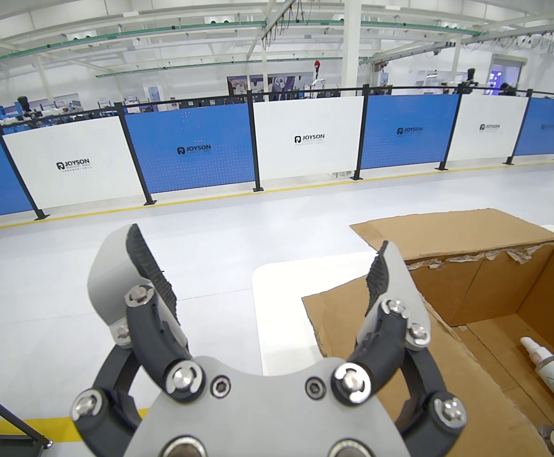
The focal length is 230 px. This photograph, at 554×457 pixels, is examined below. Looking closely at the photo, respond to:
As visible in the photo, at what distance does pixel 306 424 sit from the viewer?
7.5cm

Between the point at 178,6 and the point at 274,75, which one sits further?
the point at 274,75

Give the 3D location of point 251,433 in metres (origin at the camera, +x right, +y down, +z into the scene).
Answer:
(-0.009, 0.069, 0.072)

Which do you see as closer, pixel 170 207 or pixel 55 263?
pixel 55 263

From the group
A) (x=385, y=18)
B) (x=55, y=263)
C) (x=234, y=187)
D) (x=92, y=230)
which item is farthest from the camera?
(x=385, y=18)

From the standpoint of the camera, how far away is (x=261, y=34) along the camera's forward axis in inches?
290.98

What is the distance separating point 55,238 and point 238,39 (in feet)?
29.116

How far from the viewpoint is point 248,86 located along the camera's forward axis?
852.4 cm

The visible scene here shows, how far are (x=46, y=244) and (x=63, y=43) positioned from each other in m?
7.931

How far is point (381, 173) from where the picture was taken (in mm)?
3310

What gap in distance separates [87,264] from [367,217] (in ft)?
8.191

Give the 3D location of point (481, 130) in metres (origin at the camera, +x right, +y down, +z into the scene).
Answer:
(3.019, -1.442, 3.253)

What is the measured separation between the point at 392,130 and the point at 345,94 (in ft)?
2.540

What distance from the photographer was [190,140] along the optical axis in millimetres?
2544

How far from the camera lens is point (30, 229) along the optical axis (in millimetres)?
2245

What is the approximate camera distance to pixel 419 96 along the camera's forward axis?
2.863 metres

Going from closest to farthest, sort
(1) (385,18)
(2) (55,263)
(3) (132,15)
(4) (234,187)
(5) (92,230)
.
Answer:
(2) (55,263) → (5) (92,230) → (4) (234,187) → (3) (132,15) → (1) (385,18)

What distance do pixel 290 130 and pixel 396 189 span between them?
4.799 ft

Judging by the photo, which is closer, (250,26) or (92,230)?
(92,230)

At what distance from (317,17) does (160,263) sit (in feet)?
29.253

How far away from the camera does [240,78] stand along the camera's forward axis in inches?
330.13

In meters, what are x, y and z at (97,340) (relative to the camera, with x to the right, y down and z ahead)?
(-0.982, 0.614, 1.125)

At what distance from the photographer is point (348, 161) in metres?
3.038
